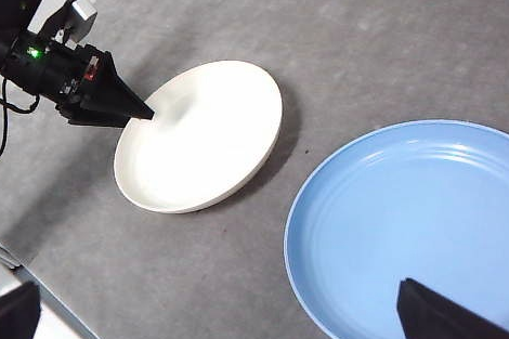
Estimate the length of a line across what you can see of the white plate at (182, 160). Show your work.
True span ≈ 19.5 cm
Edge pixels: (134, 203), (266, 71)
Span in the image = √((266 - 134)² + (203 - 71)²) = 187 px
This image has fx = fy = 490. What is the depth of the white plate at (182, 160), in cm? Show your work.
Depth = focal length · true span / span in the image = 490 · 19.5 / 187 = 51.1 cm
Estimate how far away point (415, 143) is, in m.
0.405
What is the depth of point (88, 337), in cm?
46.8
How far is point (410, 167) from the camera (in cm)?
40.1
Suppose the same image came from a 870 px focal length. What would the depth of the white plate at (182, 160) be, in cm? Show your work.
Depth = focal length · true span / span in the image = 870 · 19.5 / 187 = 90.7 cm
